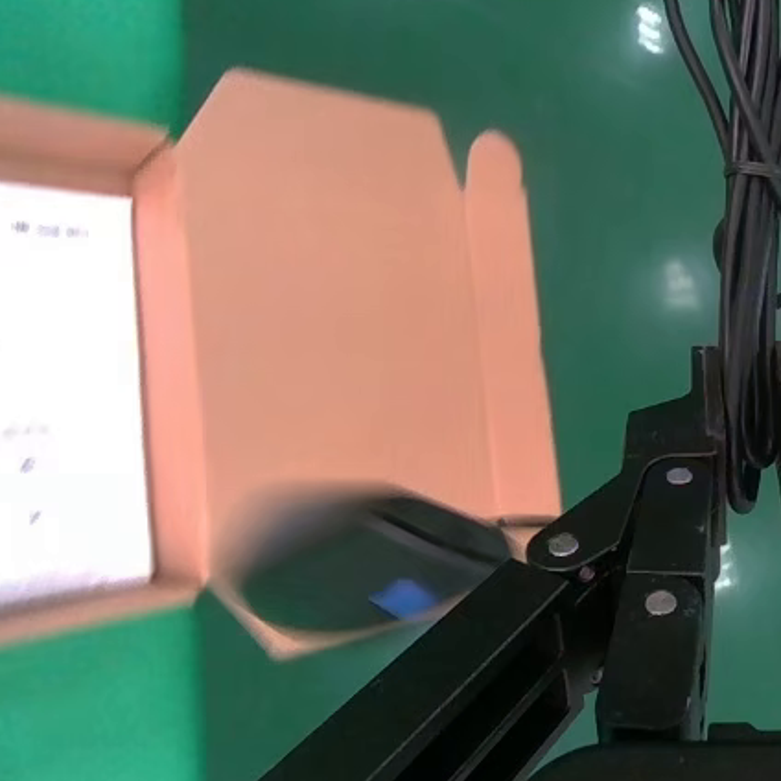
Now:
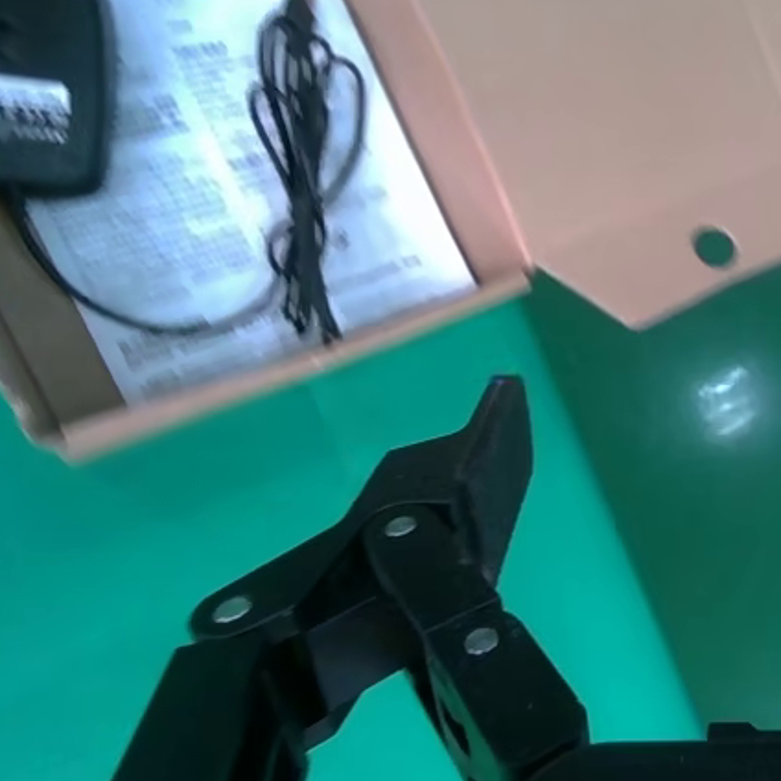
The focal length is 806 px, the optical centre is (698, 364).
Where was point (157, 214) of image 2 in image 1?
out of view
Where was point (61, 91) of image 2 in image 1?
out of view
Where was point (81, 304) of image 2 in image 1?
out of view
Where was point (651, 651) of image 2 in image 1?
out of view
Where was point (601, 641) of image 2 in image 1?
out of view
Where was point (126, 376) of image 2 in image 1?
out of view
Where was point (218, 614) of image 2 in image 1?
on the gripper
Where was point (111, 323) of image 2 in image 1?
out of view
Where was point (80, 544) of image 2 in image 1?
out of view
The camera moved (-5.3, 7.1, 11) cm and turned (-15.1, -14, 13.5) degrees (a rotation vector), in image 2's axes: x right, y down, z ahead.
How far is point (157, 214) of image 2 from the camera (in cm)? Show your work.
Same point in image 1: out of view, so can't triangulate
Estimated depth: about 31.4 cm
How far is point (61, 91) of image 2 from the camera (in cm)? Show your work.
Same point in image 1: out of view, so can't triangulate
Estimated depth: about 29.0 cm
